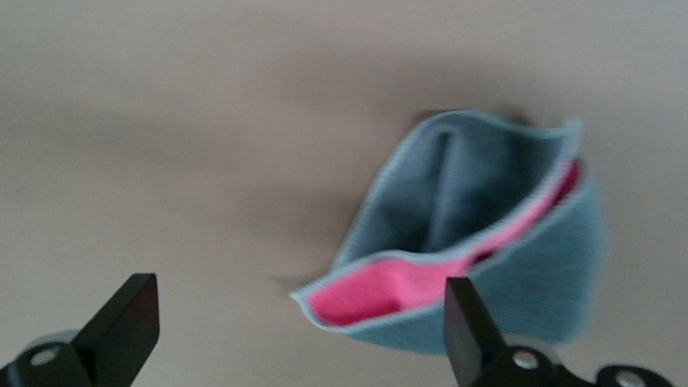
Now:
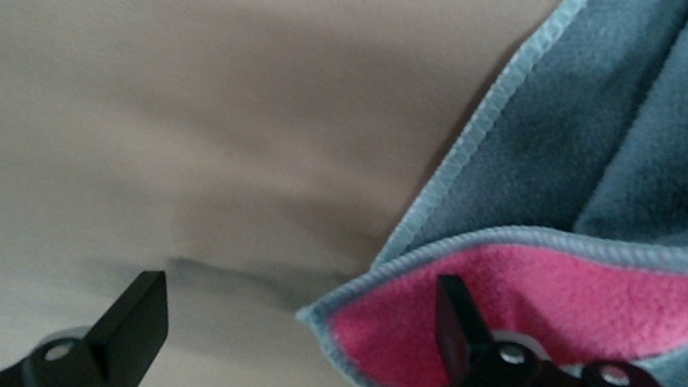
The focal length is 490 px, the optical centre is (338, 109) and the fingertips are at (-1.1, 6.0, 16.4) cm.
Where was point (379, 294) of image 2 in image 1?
[333, 284]
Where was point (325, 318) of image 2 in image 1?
[305, 297]
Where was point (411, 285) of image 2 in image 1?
[348, 279]
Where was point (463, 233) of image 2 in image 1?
[369, 254]
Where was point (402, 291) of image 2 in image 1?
[343, 282]
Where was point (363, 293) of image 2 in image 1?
[326, 284]
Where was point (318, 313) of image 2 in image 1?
[304, 298]
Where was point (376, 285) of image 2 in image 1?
[332, 280]
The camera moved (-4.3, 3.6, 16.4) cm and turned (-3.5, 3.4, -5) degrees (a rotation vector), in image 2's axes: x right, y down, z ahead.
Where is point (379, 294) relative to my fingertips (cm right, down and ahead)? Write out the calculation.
Match in image 1: (333, 284)
Lens distortion: small
With the camera's turn undone = (333, 284) rotated by (3.5, -3.4, 5) degrees = (291, 249)
Shift in x = 291 - 379 = -88 px
Pixels from centre = 291 - 338 = -47 px
Depth = (focal length * move right - pixels from centre * move ahead) / shift = (490 * (-4.3) - (-47) * 16.4) / (-88) = (-2107 - (-770.8)) / (-88) = -1336.2 / (-88) = 15.2 cm
Right of the camera = (x - centre x) * depth / focal length = (379 - 338) * 15.2 / 490 = 1.3 cm
Down from the camera = (y - centre y) * depth / focal length = (294 - 109) * 15.2 / 490 = 5.7 cm
Offset = (right, down, depth) - fingertips = (1.3, 5.7, 15.2) - (-1.1, 6.0, 16.4) = (2.4, -0.3, -1.2) cm
Would the fingertips close on that exact spot? maybe
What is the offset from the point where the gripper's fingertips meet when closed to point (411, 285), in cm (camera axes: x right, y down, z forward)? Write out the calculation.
Match in image 1: (348, 279)
Lens distortion: small
With the camera's turn undone = (348, 279) rotated by (3.5, -3.4, 5) degrees = (306, 245)
Shift in x = 306 - 411 = -105 px
Pixels from centre = 306 - 338 = -32 px
Depth = (focal length * move right - pixels from centre * move ahead) / shift = (490 * (-4.3) - (-32) * 16.4) / (-105) = (-2107 - (-524.8)) / (-105) = -1582.2 / (-105) = 15.1 cm
Right of the camera = (x - centre x) * depth / focal length = (411 - 338) * 15.1 / 490 = 2.2 cm
Down from the camera = (y - centre y) * depth / focal length = (285 - 109) * 15.1 / 490 = 5.4 cm
Offset = (right, down, depth) - fingertips = (2.2, 5.4, 15.1) - (-1.1, 6.0, 16.4) = (3.3, -0.6, -1.3) cm
Would the fingertips close on that exact spot? maybe
